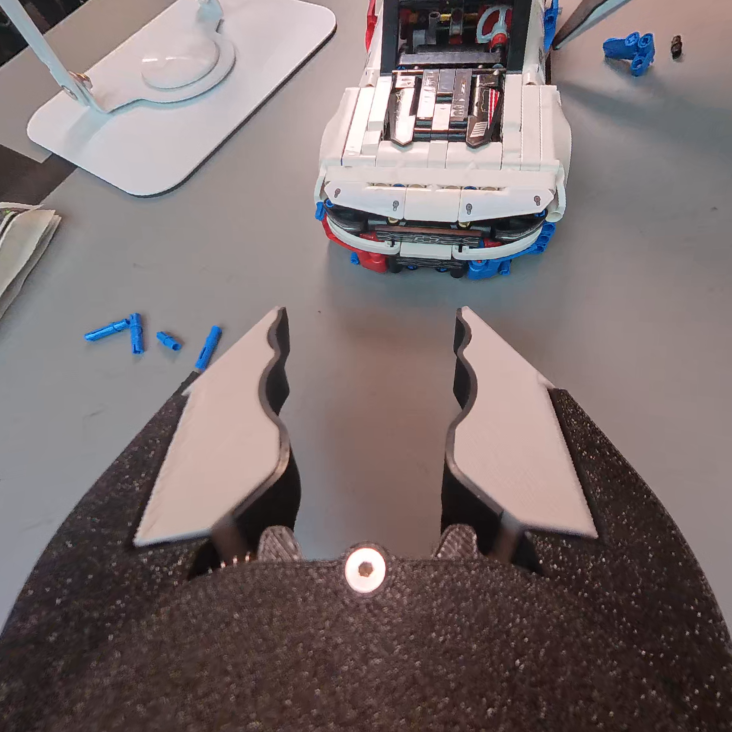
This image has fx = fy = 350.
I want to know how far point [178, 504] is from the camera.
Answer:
I'd estimate 0.068 meters.
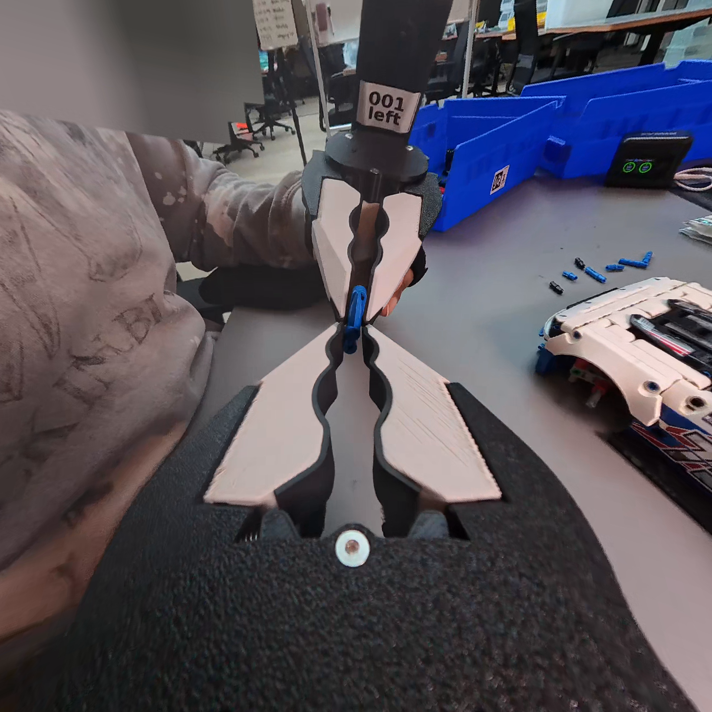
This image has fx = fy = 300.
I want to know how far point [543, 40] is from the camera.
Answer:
I'd estimate 2.750 meters.
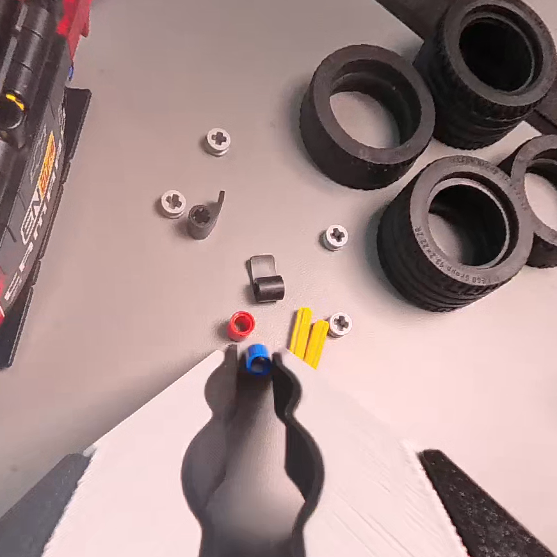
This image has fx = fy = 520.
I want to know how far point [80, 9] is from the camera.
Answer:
I'd estimate 0.142 meters.
